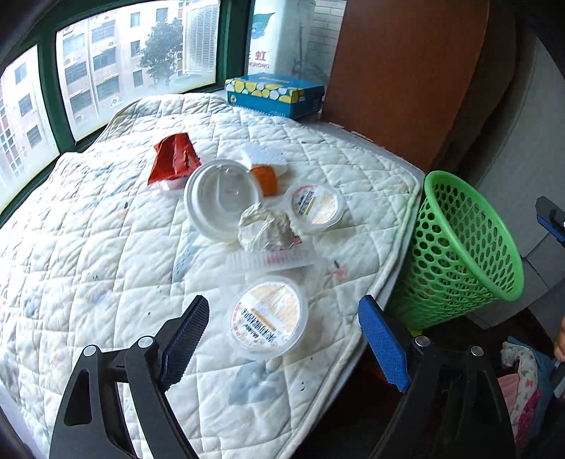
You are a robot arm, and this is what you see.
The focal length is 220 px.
Input: Estimate the distance from the camera to the surface at (434,296).
Output: 26.9 cm.
Input: How far from the surface at (205,314) is the surface at (461,252)?
Output: 26.9 cm.
Input: What is the depth value of the surface at (409,166)?
Output: 41.4 cm.
Input: What's the camera's distance to the surface at (224,375)?
Output: 15.3 cm.
Input: is the surface at (205,314) further away than 20 cm from cam
Output: No.
Input: What's the additional depth of the surface at (461,252) compared with the surface at (249,388)?
Output: 4.6 cm.
Input: What depth does the camera see the surface at (175,118) at?
Output: 43.7 cm.
